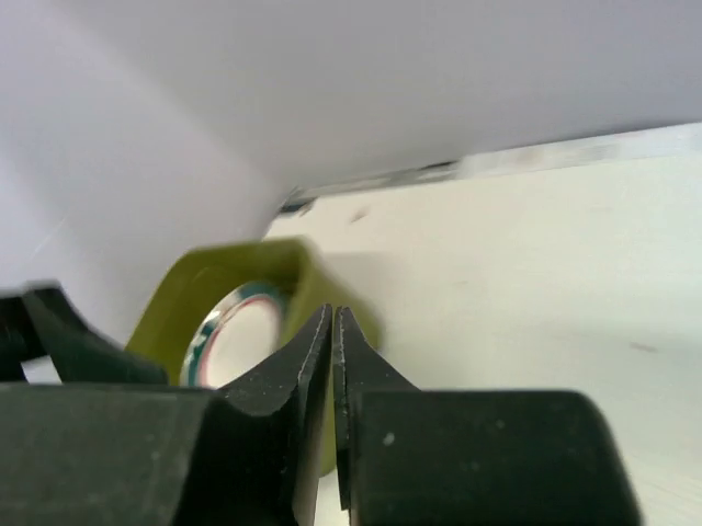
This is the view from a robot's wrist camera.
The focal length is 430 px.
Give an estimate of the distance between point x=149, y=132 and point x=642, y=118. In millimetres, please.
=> Around 768 millimetres.
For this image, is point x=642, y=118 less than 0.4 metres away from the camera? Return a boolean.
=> false
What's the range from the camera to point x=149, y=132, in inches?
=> Close to 30.8 inches.
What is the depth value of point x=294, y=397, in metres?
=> Maybe 0.074 metres.
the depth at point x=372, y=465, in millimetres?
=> Its depth is about 30 millimetres.
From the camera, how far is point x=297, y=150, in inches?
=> About 32.8 inches from the camera.
